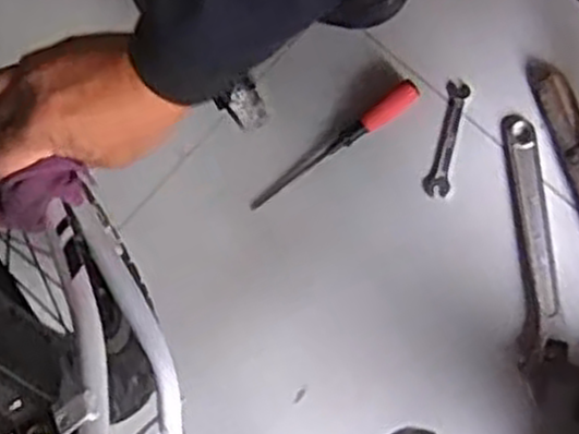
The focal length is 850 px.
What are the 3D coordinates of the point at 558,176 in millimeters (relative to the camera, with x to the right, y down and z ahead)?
(270, -41, 838)

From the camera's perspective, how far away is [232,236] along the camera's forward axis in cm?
85.6

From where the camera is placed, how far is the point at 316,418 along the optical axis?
836 millimetres

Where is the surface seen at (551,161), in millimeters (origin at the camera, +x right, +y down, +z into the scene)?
(263, -55, 841)

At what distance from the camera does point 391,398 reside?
83.9 cm

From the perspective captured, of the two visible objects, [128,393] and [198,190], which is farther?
[198,190]

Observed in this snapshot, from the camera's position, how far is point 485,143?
2.799 feet

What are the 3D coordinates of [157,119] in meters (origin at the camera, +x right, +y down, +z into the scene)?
(-0.082, -0.061, 0.529)

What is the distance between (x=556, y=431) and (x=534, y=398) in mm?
35

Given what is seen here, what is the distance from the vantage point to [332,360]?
2.783 feet

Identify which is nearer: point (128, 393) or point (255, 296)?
point (128, 393)

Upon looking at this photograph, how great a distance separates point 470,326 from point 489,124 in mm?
204

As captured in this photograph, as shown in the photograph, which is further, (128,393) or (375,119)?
(375,119)

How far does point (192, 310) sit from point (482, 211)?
0.303 m

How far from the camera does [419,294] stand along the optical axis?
0.853m

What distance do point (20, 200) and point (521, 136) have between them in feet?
1.679

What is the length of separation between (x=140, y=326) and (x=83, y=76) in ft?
0.643

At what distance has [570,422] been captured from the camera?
0.804 metres

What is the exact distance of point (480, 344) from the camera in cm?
83.7

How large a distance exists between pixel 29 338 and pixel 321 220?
0.422 meters

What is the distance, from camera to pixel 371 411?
0.836 metres
